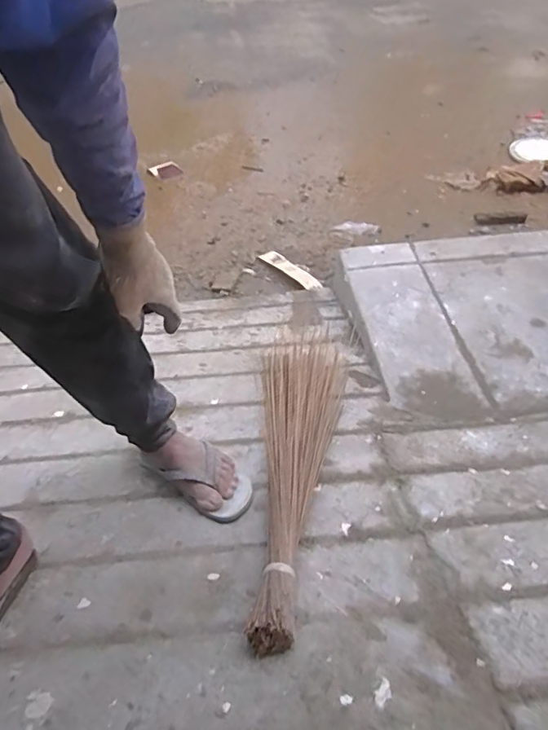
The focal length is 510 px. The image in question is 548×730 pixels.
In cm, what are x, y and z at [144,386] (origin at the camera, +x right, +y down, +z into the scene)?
(-18.7, 3.1, 73.7)

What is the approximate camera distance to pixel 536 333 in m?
1.123

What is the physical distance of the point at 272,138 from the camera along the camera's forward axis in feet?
7.886

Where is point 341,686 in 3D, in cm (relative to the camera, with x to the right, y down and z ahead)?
(7.2, 34.5, 54.7)

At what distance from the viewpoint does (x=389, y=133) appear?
2.391 meters

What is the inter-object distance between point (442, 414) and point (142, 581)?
607mm

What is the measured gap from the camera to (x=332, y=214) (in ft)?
6.290

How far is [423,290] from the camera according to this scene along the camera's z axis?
127.8 centimetres

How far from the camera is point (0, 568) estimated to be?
0.630 metres

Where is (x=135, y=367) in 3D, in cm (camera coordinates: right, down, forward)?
(-18.7, 0.4, 68.9)

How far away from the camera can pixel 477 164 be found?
2103 mm

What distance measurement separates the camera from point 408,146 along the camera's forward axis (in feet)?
7.533

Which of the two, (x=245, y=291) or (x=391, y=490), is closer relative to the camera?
(x=391, y=490)

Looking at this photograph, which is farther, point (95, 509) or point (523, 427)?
point (523, 427)

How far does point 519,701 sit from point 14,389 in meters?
1.057

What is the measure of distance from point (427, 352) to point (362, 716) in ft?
2.431

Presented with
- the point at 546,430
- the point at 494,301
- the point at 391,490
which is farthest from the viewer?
the point at 494,301

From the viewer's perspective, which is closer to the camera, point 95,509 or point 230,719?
point 230,719

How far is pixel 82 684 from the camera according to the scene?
1.863ft

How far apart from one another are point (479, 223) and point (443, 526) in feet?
4.613

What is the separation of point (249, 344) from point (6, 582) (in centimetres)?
75.5

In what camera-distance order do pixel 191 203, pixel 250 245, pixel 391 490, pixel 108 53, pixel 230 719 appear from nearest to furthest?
pixel 108 53, pixel 230 719, pixel 391 490, pixel 250 245, pixel 191 203

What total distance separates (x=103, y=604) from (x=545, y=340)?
0.996 metres
